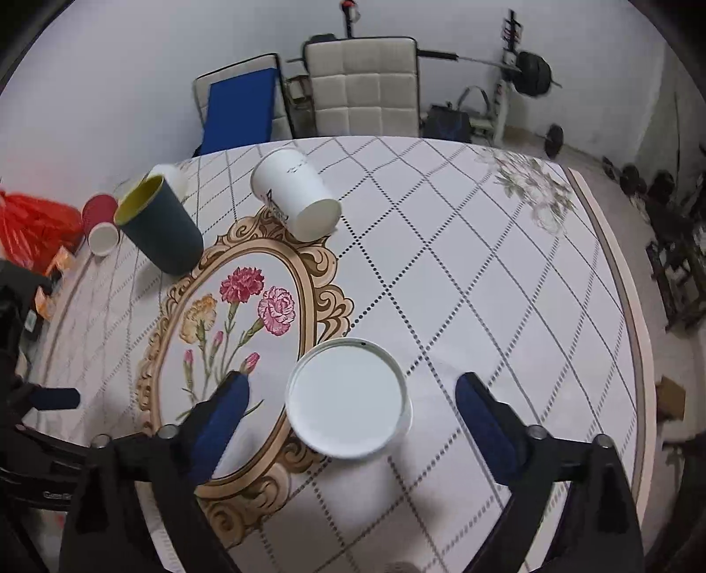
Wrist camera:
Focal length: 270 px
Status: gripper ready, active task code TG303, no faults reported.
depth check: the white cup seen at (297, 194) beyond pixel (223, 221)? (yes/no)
No
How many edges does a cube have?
Twelve edges
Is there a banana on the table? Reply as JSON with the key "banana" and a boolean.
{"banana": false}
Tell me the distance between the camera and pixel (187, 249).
20.0 cm
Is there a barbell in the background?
Yes, there is.
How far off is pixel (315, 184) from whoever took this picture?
18.3 cm
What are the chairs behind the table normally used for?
They are normally used for sitting on.
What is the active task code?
The active task code is TG303.
